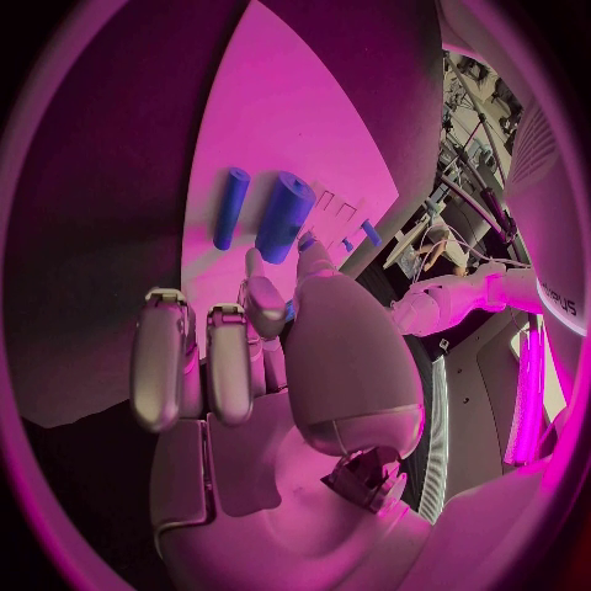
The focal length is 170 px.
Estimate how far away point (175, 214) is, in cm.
9.1
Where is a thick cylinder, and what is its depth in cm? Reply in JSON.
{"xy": [286, 216], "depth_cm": 11.4}
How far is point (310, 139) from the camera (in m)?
0.11
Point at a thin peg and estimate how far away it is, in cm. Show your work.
Pixel: (232, 207)
Endpoints: (217, 247), (241, 170)
Size in pixels = √((241 − 217)² + (247 − 170)²) = 81 px
Actual size ≈ 4.9 cm
Distance = focal length × actual size ÷ size in pixels = 170 × 4.9 ÷ 81 = 10.3 cm
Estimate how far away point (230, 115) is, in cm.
6.6
